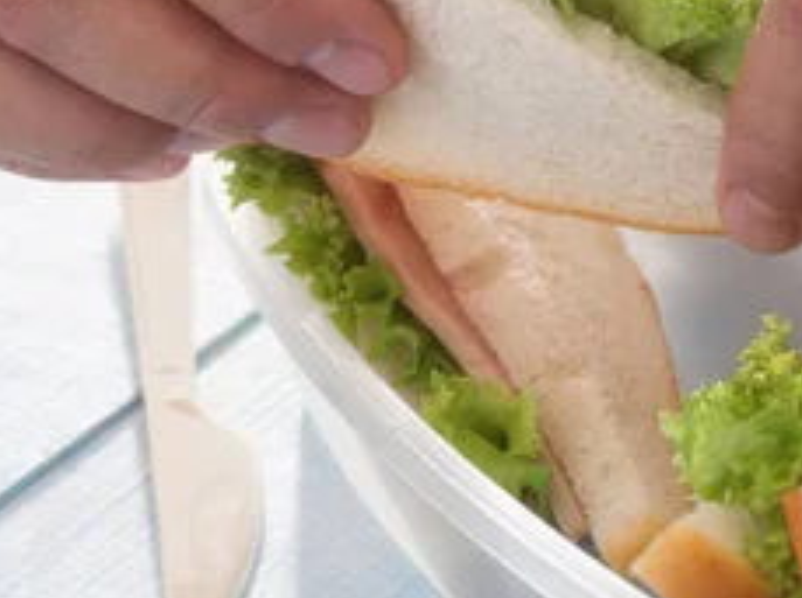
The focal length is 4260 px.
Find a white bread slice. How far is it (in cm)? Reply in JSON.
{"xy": [485, 40], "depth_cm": 63.9}
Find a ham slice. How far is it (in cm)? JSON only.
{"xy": [432, 302], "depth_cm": 71.3}
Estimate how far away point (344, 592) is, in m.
0.718
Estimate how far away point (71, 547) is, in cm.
72.9
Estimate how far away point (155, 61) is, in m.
0.615
